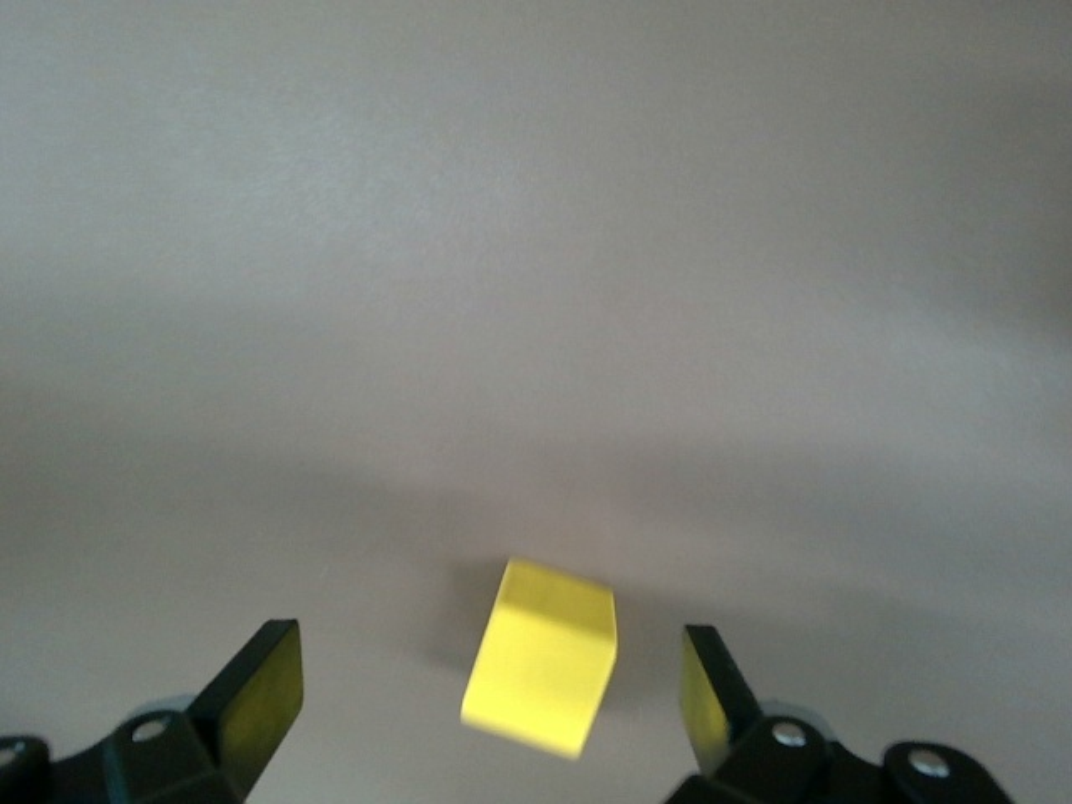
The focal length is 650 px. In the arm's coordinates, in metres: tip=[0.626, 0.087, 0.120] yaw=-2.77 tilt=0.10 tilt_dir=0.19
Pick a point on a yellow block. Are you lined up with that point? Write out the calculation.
Yellow block: at (548, 649)
Spot straight below the gripper: (540, 514)
Gap right in the picture ~ 0.007 m
Gap up in the picture ~ -0.040 m
Picture right, in the arm's axes = (cos(yaw), sin(yaw)) = (cos(-2.77), sin(-2.77)) = (-0.932, -0.363)
Picture up, in the arm's axes = (-sin(yaw), cos(yaw)) = (0.363, -0.932)
Move = gap right * picture right + gap up * picture up = 0.007 * (-0.932, -0.363) + (-0.040) * (0.363, -0.932) = (-0.021, 0.035) m
Goal = tip + move = (0.626, 0.087) + (-0.021, 0.035) = (0.605, 0.122) m
Distance to move = sqrt((-0.021)**2 + 0.035**2) = 0.041 m
Lined up (within 0.02 m)? 0.041 >= 0.02, so no
